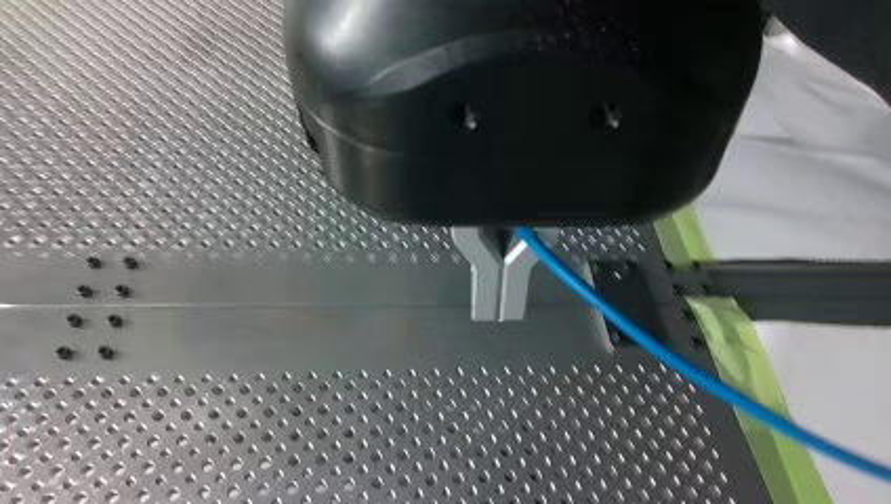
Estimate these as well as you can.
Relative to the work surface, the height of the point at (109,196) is 0 mm.
